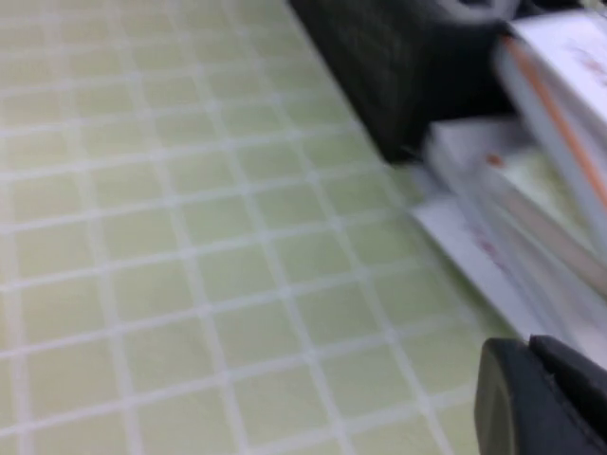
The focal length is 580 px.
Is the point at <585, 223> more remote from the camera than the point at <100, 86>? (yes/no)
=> No
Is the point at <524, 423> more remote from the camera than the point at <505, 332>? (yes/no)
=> No
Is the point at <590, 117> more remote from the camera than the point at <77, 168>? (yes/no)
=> No
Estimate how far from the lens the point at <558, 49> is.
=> 318 mm
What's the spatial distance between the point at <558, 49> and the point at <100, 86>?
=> 307 mm
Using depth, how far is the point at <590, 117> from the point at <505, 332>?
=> 127 mm
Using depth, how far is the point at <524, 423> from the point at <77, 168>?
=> 351 mm
